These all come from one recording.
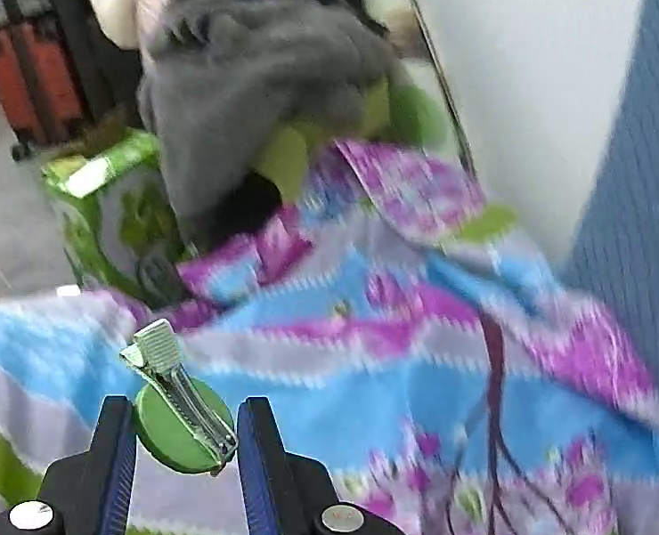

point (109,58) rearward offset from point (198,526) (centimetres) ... 96.4
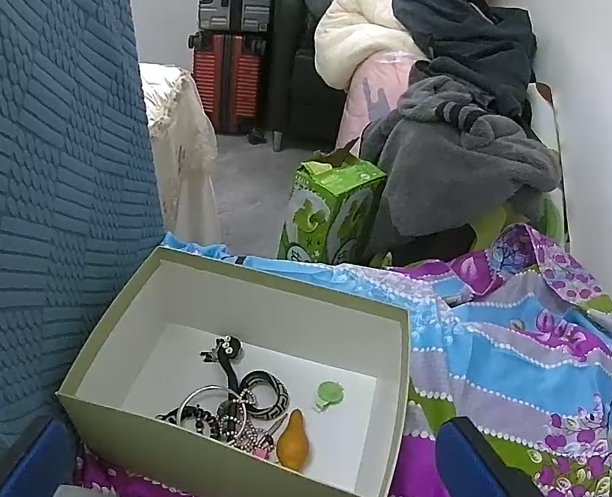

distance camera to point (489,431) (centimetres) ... 40.7
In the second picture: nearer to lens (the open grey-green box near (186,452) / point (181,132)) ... open grey-green box near (186,452)
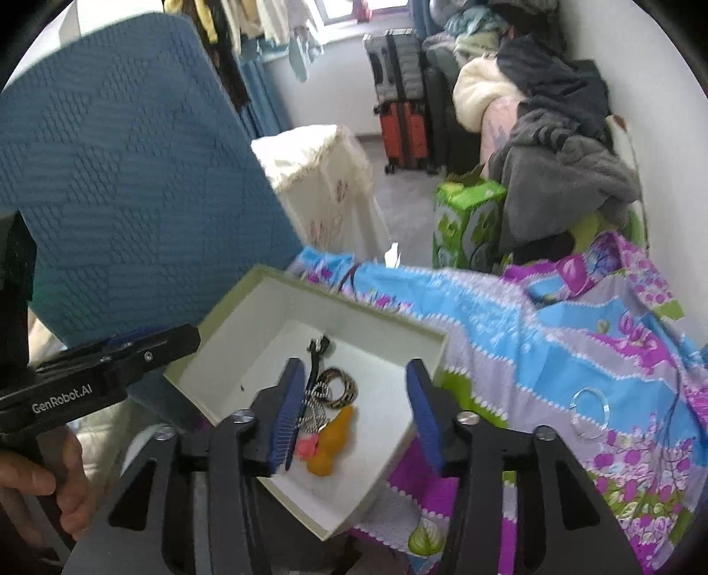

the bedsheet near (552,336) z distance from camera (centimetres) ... 26.3
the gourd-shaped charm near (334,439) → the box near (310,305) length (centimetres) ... 15.1
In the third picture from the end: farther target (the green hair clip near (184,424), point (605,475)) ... point (605,475)
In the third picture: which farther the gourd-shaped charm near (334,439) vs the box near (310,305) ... box
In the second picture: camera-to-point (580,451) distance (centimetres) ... 39.8
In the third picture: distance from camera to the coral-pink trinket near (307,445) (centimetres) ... 25.6
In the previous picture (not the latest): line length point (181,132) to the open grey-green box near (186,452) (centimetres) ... 57.6
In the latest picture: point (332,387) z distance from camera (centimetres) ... 30.3
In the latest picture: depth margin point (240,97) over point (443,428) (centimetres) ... 110.4
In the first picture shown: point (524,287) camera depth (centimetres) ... 41.2
